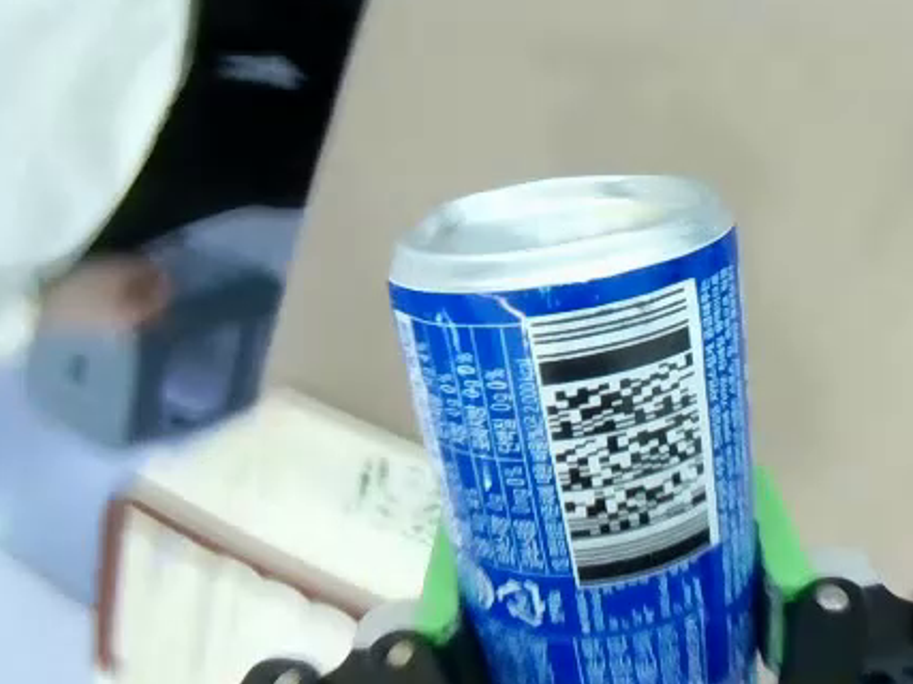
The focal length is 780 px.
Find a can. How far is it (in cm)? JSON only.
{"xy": [567, 306], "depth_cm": 9.4}
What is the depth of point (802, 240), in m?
0.489
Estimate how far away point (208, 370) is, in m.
1.314
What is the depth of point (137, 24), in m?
0.428
